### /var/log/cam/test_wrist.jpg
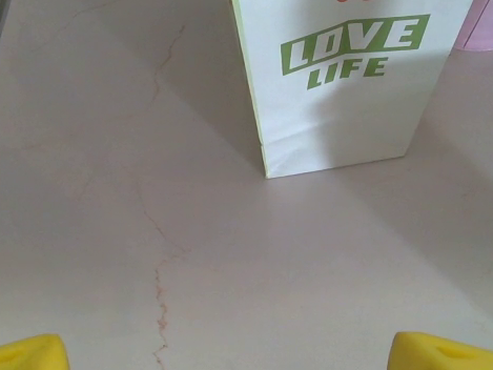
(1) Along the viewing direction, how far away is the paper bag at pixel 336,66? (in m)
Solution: About 0.237 metres
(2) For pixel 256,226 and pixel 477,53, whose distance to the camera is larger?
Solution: Pixel 477,53
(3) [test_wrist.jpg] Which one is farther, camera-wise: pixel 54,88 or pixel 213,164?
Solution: Pixel 54,88
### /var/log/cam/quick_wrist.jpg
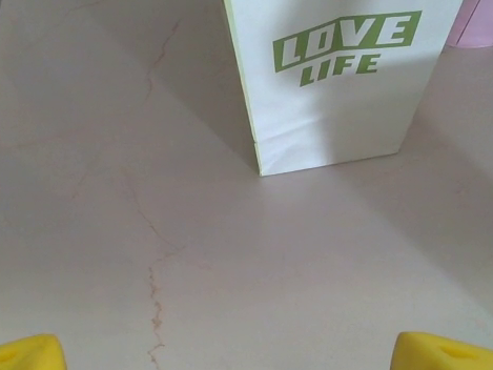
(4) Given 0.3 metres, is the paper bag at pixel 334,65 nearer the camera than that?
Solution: Yes
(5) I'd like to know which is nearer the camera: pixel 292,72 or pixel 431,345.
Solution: Pixel 431,345
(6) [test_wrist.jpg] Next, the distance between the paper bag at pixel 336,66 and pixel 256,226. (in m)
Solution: About 0.131 metres
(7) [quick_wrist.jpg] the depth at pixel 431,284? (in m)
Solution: About 0.284 metres
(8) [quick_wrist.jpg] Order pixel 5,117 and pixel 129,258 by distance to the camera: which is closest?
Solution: Pixel 129,258
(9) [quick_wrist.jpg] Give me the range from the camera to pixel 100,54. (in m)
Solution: About 0.401 metres
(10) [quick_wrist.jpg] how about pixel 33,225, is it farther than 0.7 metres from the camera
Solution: No
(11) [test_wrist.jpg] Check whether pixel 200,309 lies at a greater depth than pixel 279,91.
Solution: Yes
